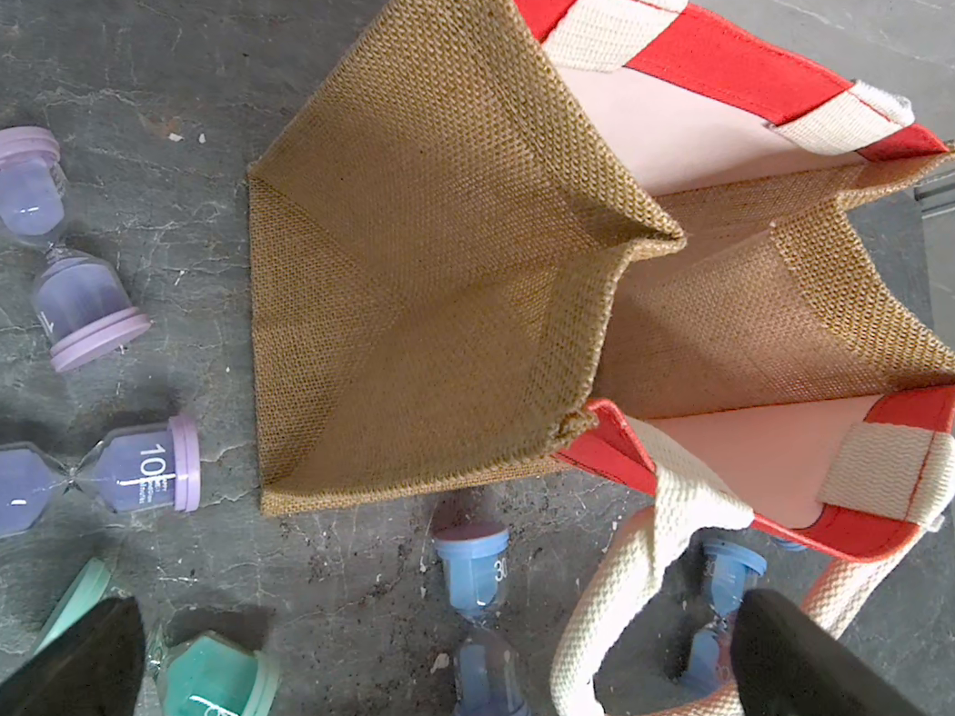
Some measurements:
the bag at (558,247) side relative to gripper (left/right):
right
forward fingertip travel left to the bag (cm):
11.3
wrist cam up-down from the gripper axis to the bag (cm):
1.3 up
